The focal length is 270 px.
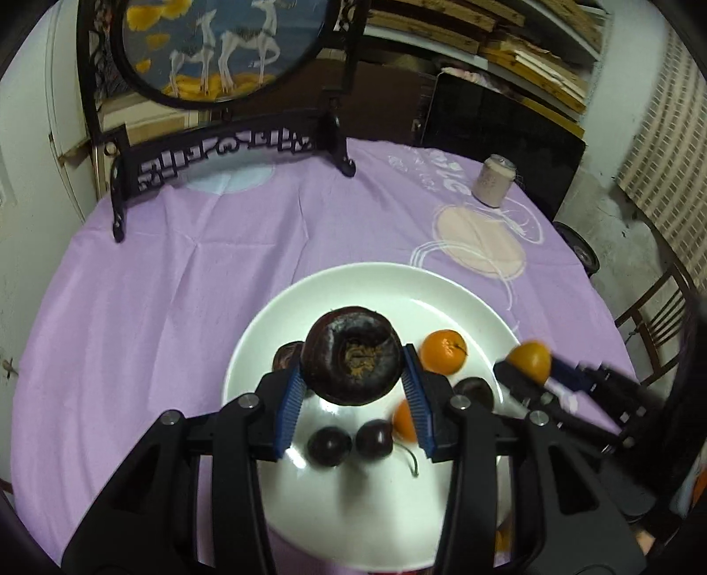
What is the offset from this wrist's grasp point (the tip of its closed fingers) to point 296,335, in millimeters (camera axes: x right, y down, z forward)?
(-46, 10, 83)

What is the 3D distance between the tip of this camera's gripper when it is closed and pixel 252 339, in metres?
0.09

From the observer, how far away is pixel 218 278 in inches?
9.98

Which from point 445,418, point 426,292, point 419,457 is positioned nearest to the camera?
point 445,418

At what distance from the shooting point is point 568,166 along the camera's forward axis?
3.412 ft

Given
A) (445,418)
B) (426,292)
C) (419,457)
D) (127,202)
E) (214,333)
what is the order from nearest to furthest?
(445,418) → (419,457) → (214,333) → (426,292) → (127,202)

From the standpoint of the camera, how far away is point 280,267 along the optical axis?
0.891 feet

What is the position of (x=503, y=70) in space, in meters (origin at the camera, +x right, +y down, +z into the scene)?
(0.671, -0.942, 0.804)

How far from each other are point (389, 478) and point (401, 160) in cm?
52.0

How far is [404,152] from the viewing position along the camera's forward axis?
1.743 ft

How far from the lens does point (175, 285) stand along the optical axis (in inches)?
8.98

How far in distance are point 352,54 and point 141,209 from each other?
0.40 meters

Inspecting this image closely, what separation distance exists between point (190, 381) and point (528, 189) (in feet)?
5.07

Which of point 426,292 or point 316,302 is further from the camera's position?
point 426,292

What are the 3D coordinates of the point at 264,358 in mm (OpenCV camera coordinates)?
(-66, 58, 189)

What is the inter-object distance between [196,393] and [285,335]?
90 millimetres

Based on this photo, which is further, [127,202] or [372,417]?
[127,202]

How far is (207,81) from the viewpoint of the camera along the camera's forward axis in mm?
243

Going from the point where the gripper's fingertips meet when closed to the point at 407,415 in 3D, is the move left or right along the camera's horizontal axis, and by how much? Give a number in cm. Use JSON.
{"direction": "right", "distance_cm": 3.6}

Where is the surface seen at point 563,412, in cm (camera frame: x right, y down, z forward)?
(10.8, 6.8, 9.7)

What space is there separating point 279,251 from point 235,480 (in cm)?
25.9

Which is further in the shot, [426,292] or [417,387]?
[426,292]

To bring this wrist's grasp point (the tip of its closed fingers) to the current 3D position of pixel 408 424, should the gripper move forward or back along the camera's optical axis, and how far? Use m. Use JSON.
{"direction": "forward", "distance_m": 0.032}

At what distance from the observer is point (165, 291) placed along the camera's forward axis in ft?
0.74

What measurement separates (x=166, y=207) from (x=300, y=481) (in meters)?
0.36

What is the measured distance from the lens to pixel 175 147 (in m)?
0.29

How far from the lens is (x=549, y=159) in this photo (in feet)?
3.37
